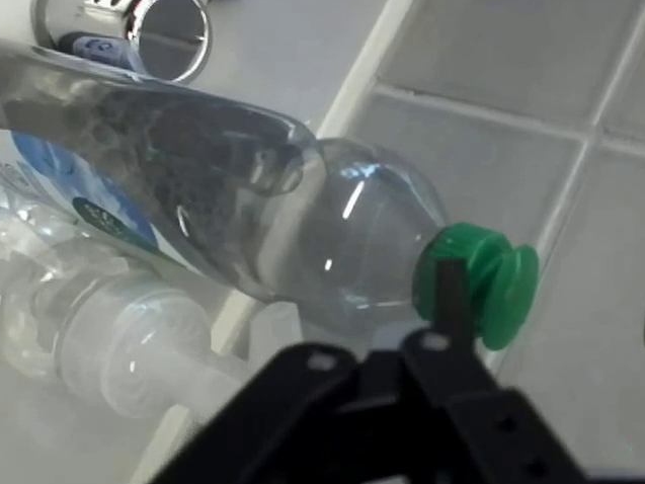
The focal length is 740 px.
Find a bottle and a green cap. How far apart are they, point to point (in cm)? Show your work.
Bottle: at (63, 306), depth ~ 22.3 cm
Green cap: at (499, 263), depth ~ 18.5 cm
Difference across the image ~ 12.8 cm
Depth difference = 22.3 - 18.5 = 3.8 cm
Total distance = sqrt(difference across the image**2 + depth difference**2) = sqrt(12.8**2 + 3.8**2) = 13.4 cm
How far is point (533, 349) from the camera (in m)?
0.244
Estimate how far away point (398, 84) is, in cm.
30.7
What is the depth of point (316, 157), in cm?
19.4
